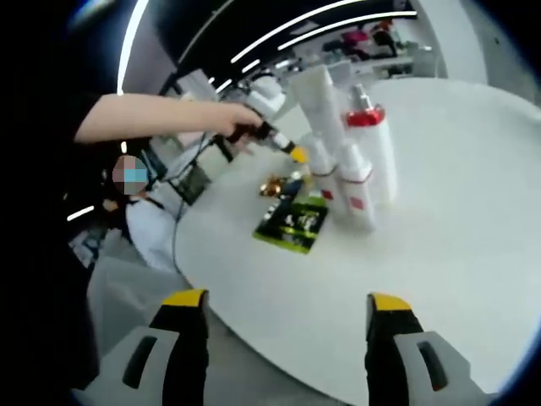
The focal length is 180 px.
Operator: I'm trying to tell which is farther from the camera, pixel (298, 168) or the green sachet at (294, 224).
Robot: Pixel (298, 168).
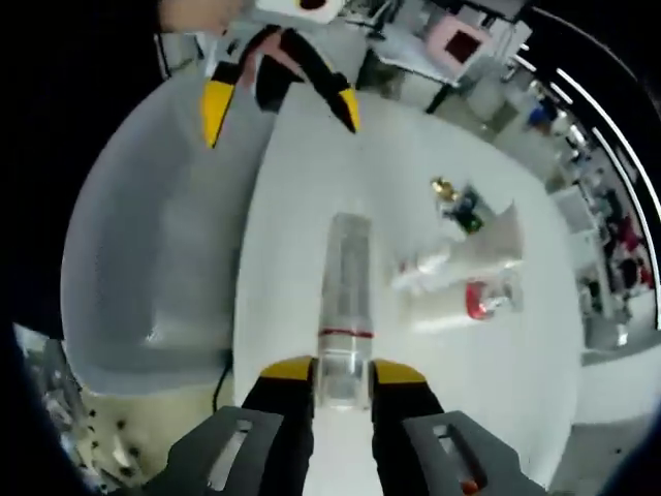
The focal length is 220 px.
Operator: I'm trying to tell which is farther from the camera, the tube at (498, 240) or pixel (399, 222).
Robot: Pixel (399, 222).
